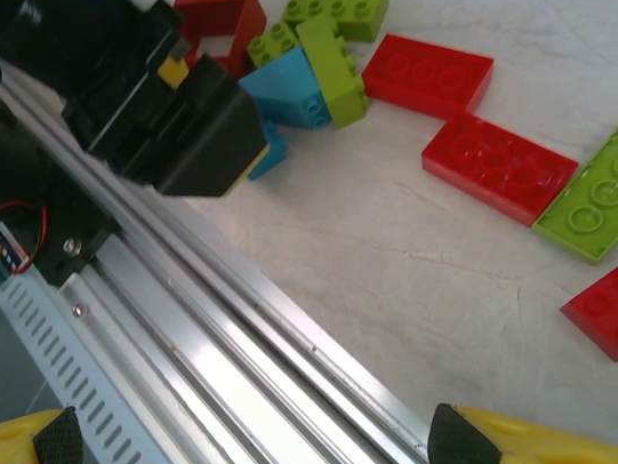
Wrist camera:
Tap the light blue brick near <283, 88> on its side farthest from the lime brick near <580, 220>. Does it scoot left or right as the camera sees it?
=> right
From the camera's view, a person staring at the lime brick near <580, 220> hears 'look at the light blue brick near <283, 88>'. Which way do they turn, right or left?
=> left
